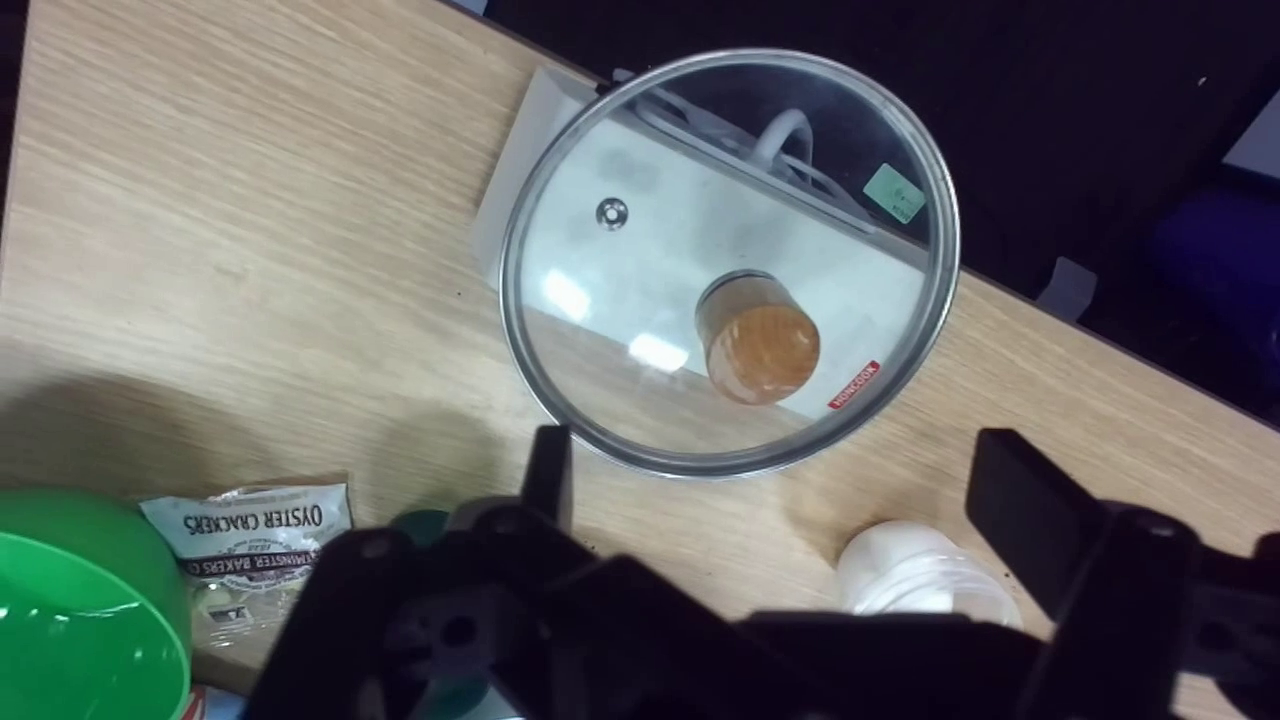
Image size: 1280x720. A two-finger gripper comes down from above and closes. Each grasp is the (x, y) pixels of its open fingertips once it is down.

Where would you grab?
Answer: [[671, 368], [823, 284]]

